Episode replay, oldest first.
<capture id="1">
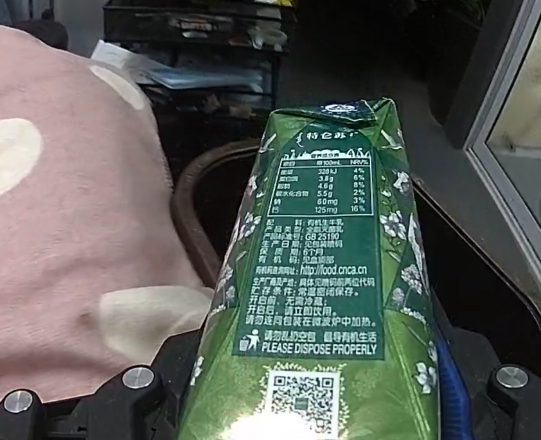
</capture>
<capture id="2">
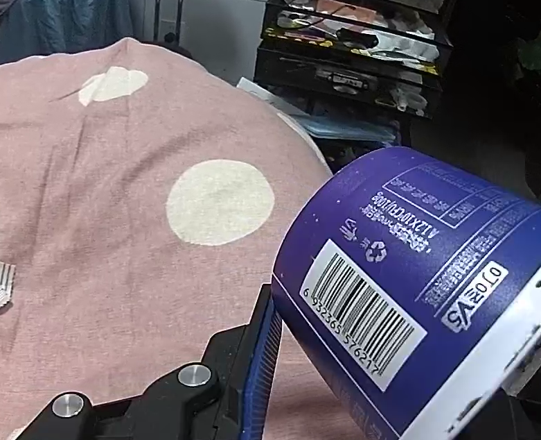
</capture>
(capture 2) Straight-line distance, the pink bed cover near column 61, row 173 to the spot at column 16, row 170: 3.9 centimeters.
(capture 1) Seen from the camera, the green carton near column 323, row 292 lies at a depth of 8.5 centimeters.
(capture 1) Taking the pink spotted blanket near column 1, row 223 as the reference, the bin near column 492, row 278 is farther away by 11.4 centimeters.
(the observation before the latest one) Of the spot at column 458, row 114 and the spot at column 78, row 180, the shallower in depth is the spot at column 78, row 180.
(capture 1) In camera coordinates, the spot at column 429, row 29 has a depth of 192.3 centimeters.
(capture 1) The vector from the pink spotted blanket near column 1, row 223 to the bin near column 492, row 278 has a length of 33.8 centimeters.
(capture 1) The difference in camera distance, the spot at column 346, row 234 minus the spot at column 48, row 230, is -9.6 centimeters.
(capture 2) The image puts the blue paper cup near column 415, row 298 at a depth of 7.8 centimeters.
